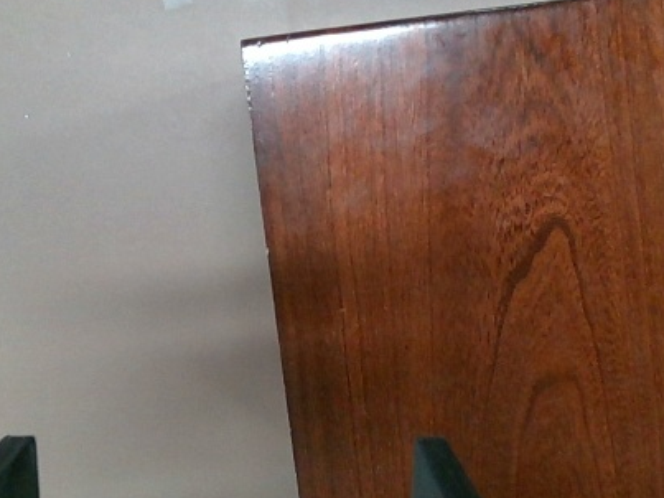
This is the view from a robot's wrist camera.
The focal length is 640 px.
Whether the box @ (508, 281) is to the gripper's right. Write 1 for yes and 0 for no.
1
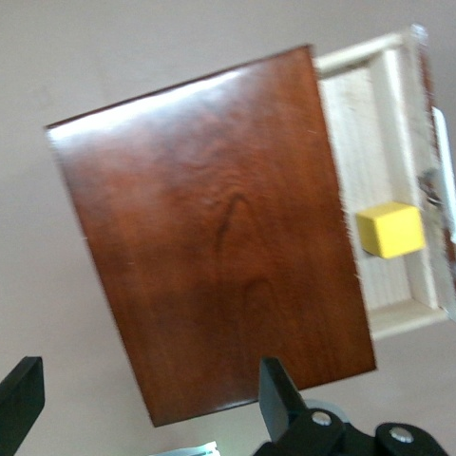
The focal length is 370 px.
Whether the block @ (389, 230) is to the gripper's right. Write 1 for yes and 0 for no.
1
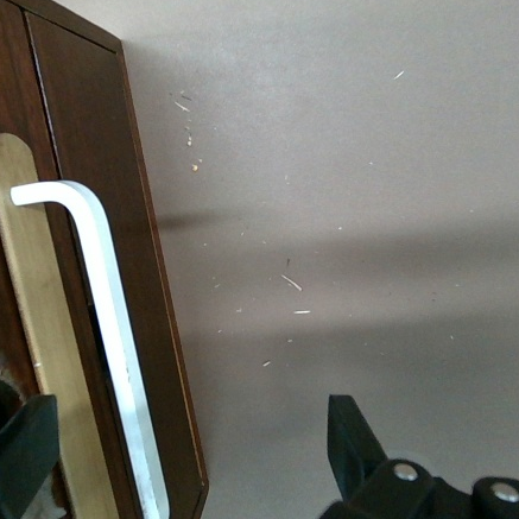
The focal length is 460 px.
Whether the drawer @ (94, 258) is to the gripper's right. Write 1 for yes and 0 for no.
0
